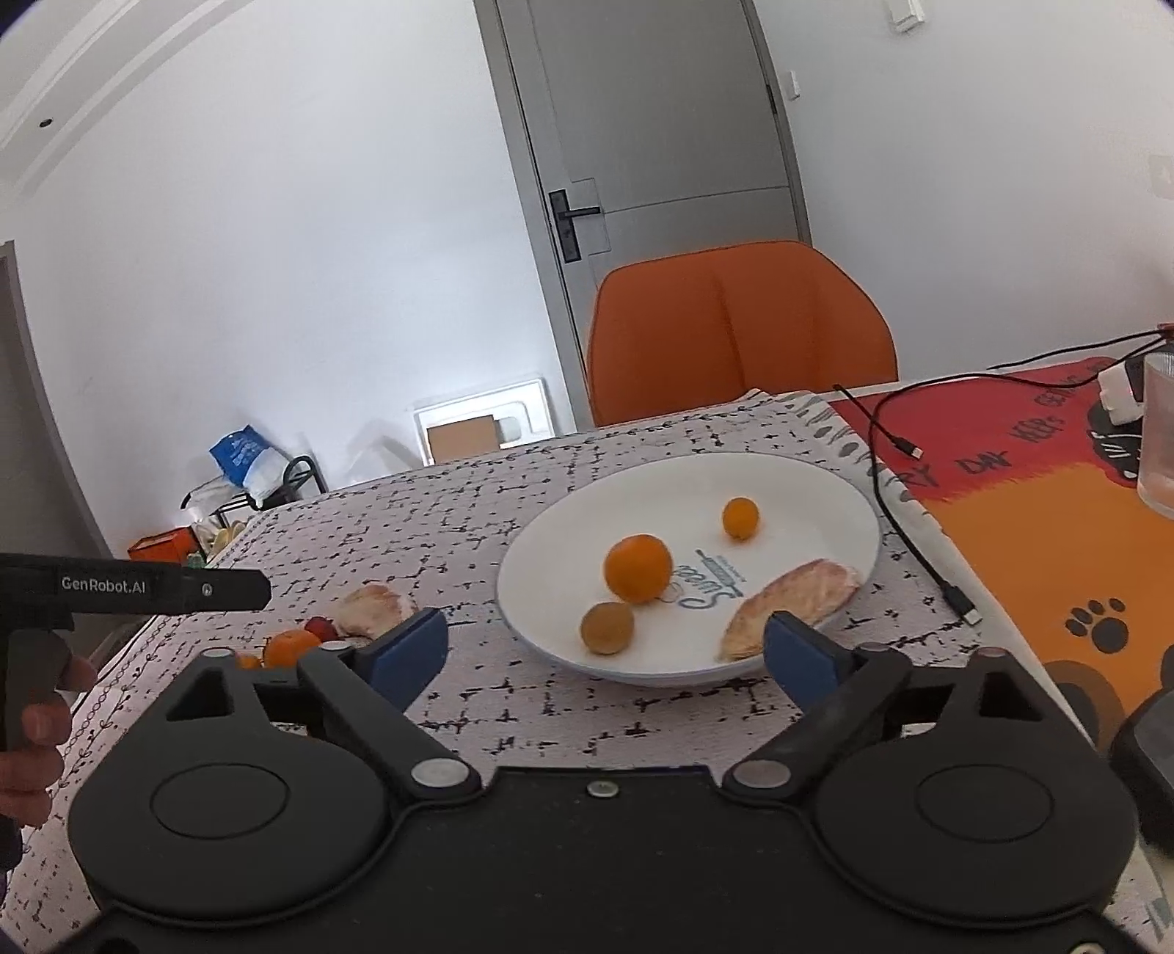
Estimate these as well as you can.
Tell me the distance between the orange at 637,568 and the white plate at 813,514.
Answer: 11.3 centimetres.
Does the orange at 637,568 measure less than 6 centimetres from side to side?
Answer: Yes.
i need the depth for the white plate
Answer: 30.9 centimetres.
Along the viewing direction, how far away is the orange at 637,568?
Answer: 28.2 centimetres.
